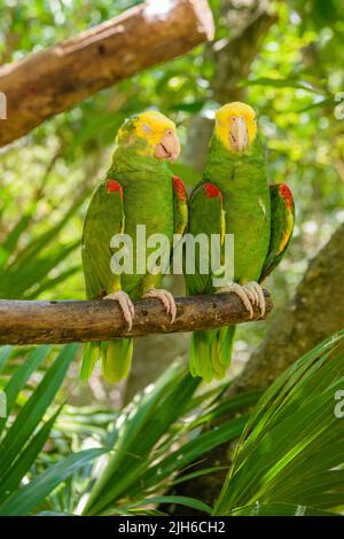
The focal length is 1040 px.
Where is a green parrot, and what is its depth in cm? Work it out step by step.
Location: (239, 217)
Edges: (220, 377), (248, 107)
Size in pixels = sqrt((248 - 220)^2 + (377 - 107)^2) = 271 px
Physical size ≈ 35.0 cm
Depth = focal length * physical size / size in pixels = 1040 * 35.0 / 271 = 134.3 cm
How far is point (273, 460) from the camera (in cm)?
119.7
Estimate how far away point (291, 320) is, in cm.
176.5
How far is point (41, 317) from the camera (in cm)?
120.5
